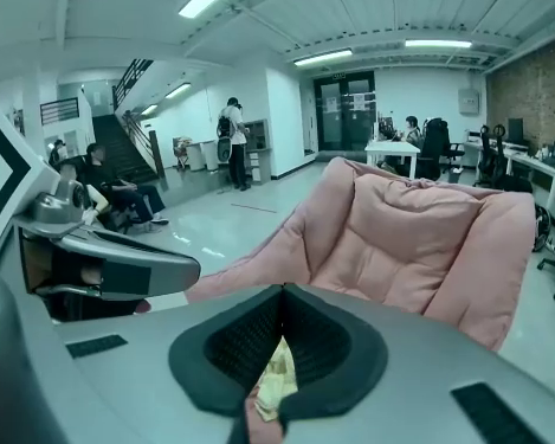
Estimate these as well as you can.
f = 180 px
Question: Camera-to-chair at (x=430, y=240) range? (in m)
Answer: 0.37 metres

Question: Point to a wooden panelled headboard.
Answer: There isn't a wooden panelled headboard in this view.

Question: What distance separates the spot at (x=394, y=242) from the spot at (x=170, y=104)? (in m)
Answer: 6.21 metres

